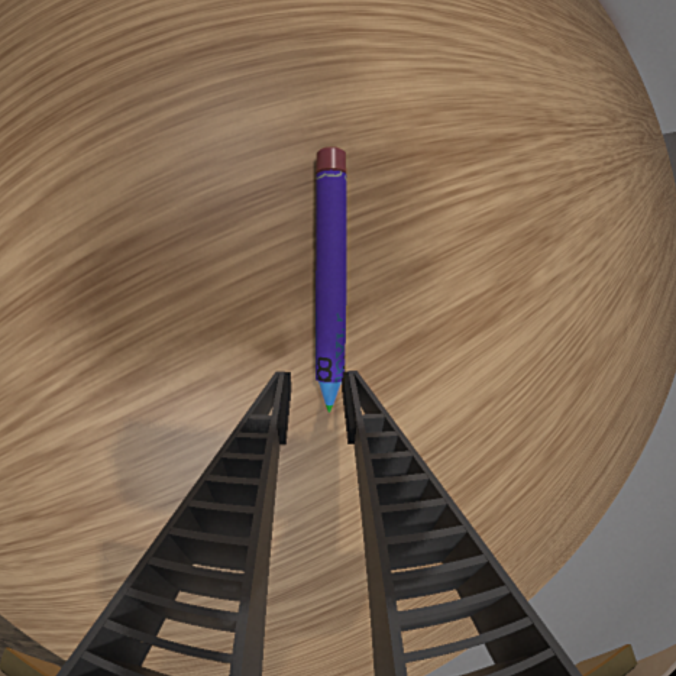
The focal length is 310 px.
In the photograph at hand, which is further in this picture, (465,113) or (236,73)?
(465,113)

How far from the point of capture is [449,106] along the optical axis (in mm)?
123

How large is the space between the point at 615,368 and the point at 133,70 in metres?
0.444

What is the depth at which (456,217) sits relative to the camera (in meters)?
0.133

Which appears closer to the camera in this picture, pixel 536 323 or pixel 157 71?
pixel 157 71

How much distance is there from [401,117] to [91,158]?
5.11 inches

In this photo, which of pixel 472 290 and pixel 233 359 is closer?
pixel 233 359

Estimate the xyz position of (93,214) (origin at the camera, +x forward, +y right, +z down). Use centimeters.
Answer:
(8.0, -8.5, -4.2)

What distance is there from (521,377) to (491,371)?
3.3 cm

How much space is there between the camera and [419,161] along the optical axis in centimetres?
12.2

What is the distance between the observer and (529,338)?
168 millimetres

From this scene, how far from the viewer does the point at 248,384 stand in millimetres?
112

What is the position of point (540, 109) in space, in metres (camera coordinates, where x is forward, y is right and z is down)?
(0.151, 0.151, -0.159)

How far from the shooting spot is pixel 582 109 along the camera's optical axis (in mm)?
177

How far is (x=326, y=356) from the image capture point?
11.0 cm

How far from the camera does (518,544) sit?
236 millimetres

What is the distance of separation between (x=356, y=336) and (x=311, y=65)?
0.385 ft
